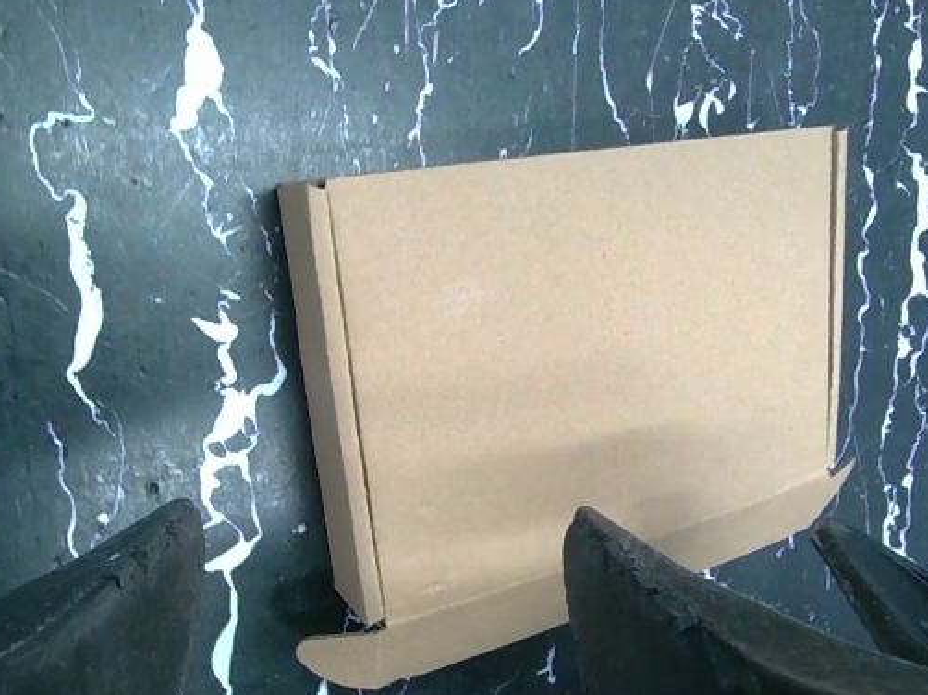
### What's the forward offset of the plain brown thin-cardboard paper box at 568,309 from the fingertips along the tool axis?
About 10.0 cm along the axis.

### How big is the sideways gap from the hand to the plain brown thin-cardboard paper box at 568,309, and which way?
Something like 5.6 cm right.

